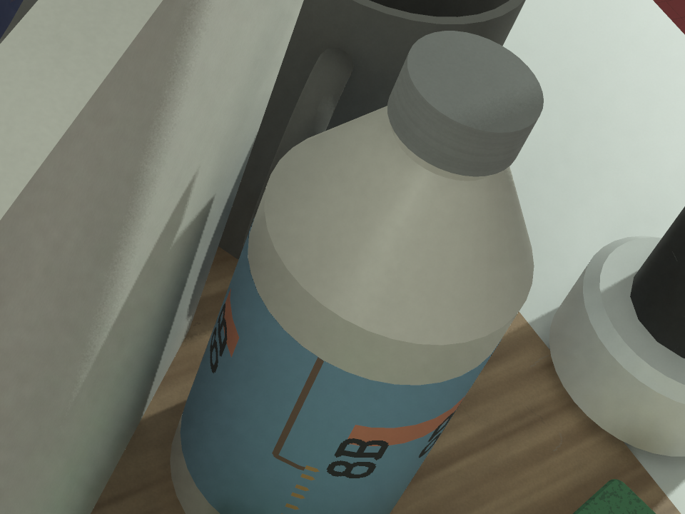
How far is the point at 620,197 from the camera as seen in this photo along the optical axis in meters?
0.51

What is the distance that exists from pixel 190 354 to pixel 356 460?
0.10 m

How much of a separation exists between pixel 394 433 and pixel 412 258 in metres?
0.05

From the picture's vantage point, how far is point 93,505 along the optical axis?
35.8 cm

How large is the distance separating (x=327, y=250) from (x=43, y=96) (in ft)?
0.47

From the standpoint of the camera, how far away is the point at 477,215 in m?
0.28

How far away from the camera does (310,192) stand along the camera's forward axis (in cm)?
29.0

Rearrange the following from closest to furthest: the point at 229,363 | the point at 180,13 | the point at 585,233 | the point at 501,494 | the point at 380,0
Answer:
the point at 180,13 → the point at 229,363 → the point at 501,494 → the point at 380,0 → the point at 585,233

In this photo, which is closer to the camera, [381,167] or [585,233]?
[381,167]

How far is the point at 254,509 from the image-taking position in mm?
343

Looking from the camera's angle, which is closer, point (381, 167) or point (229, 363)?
point (381, 167)

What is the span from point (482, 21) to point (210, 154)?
0.397ft

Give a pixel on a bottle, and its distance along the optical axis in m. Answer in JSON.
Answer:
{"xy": [366, 295], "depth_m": 0.283}

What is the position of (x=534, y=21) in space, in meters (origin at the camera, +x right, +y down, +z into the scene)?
(0.083, -0.101, 0.569)

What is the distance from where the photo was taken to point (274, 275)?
0.29 meters

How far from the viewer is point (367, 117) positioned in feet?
0.96

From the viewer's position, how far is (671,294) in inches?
15.92

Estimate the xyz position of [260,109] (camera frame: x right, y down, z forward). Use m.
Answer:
(-0.020, -0.036, 0.326)
